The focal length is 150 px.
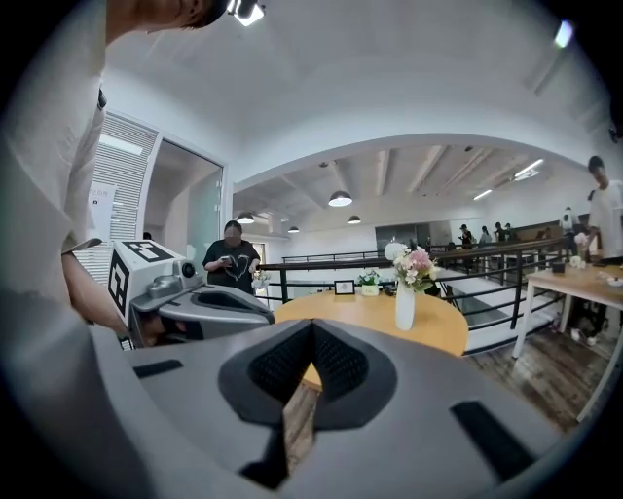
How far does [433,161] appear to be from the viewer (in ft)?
10.01

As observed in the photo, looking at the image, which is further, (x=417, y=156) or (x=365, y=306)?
(x=417, y=156)

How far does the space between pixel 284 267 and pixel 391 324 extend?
1.23 meters

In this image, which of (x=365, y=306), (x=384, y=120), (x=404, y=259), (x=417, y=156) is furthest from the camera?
(x=417, y=156)

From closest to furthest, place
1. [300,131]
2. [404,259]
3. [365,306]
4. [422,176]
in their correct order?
[404,259]
[365,306]
[300,131]
[422,176]

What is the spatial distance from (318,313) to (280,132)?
6.963 ft

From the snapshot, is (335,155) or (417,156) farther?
(417,156)

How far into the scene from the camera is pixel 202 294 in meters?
0.14

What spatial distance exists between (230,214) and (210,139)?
1077 millimetres

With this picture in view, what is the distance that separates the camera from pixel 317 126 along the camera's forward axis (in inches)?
55.82

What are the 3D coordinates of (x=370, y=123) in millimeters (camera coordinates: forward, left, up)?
(1187, -598, 1292)

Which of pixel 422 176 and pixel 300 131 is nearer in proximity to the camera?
pixel 300 131

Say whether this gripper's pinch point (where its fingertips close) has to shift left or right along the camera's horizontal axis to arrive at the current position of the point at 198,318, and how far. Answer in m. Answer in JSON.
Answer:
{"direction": "left", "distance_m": 0.082}

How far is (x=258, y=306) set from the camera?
12.7cm

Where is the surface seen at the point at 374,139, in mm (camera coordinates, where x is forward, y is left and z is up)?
(1173, -600, 1053)

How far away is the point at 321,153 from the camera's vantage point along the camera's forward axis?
1.40m

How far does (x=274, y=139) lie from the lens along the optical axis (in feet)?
5.38

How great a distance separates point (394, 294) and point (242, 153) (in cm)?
253.6

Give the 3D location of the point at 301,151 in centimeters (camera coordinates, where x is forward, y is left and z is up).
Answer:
(146.6, 12.8, 108.3)

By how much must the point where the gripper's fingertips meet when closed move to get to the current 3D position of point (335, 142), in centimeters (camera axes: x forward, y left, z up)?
(121.4, -24.2, 114.6)

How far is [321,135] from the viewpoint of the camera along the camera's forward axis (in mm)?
1388

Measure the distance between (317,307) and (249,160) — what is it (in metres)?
2.04

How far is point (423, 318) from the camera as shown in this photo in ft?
1.73

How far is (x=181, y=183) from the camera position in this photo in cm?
129.4

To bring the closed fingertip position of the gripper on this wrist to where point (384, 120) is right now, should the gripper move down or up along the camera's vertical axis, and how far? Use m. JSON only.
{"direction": "up", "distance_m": 1.366}

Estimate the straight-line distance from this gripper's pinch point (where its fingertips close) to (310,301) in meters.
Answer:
0.91

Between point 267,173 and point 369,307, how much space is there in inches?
71.31
